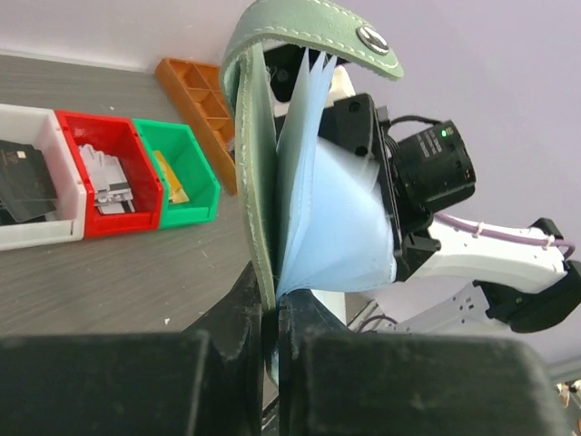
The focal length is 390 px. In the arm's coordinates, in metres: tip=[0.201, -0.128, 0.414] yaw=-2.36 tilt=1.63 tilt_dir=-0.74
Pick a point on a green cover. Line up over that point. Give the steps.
Green cover: pixel (254, 182)
Where the gripper would land: below the picture
Offset right in the picture ≈ -0.036 m
Offset up in the picture ≈ -0.014 m, ignoring height (the point only appears above the landing spot because of the viewpoint)
Picture right, in the arm's axes = (cos(yaw), sin(yaw)) = (cos(-2.36), sin(-2.36)) = (-0.710, -0.704)
Picture up, in the arm's axes = (-sin(yaw), cos(yaw)) = (0.704, -0.710)
Move = offset right × picture right + offset up × picture up = -0.036 × (-0.710, -0.704) + (-0.014) × (0.704, -0.710) = (0.016, 0.035) m
Goal = tip + move = (0.201, -0.128) + (0.016, 0.035) = (0.217, -0.093) m
Distance to move = √(0.016² + 0.035²) = 0.038 m
Already lined up (within 0.02 m)? 0.038 ≥ 0.02, so no
